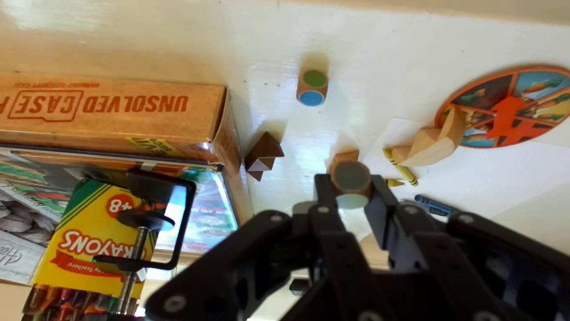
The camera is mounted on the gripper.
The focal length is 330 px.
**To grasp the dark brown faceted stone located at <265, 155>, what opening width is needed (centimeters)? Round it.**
3 cm

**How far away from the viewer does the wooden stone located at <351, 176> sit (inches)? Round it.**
6 in

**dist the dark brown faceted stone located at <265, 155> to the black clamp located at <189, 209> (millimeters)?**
84 mm

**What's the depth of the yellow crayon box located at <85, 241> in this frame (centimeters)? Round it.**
26 cm

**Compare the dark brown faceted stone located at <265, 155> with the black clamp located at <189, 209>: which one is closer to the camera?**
the black clamp

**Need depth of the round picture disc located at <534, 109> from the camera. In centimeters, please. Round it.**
24 cm

